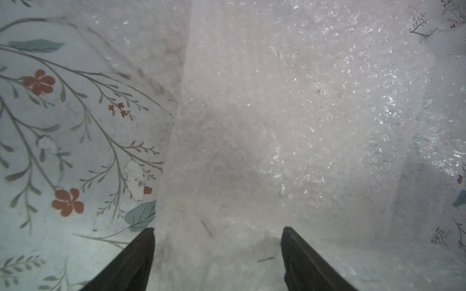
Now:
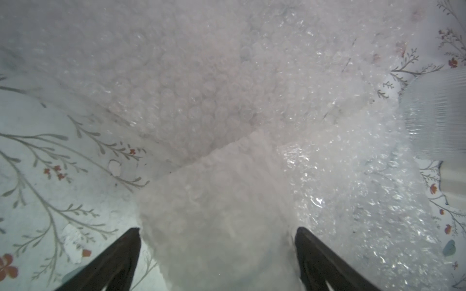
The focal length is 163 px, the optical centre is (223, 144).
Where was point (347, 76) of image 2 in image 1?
[370, 34]
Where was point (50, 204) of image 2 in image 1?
[114, 140]
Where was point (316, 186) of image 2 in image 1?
[348, 132]
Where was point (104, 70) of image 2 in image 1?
[164, 15]
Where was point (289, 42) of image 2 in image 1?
out of view
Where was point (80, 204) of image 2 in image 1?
[141, 142]
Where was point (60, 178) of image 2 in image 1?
[123, 115]
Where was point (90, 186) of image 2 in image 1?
[151, 124]
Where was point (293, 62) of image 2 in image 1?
[326, 19]
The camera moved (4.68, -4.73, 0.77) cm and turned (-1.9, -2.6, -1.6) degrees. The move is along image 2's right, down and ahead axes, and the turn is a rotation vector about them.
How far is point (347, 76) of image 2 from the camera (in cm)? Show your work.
In image 1: (370, 34)
Lens distortion: small, but non-square pixels can throw off triangulation
Depth by eye ≈ 14.3 cm
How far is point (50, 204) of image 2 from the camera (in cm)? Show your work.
In image 1: (114, 140)
Lens distortion: small
With the camera's turn undone = (114, 140) rotated by (1.9, 2.6, 1.6) degrees = (124, 132)
Shift in x = 124 − 50 = 74 px
Pixels from centre = 124 − 223 = -99 px
Depth = (focal length × move right − pixels from centre × move ahead) / shift = (163 × 4.68 − (-99) × 0.77) / 74 = (762.84 − (-76.23)) / 74 = 839.07 / 74 = 11.3 cm
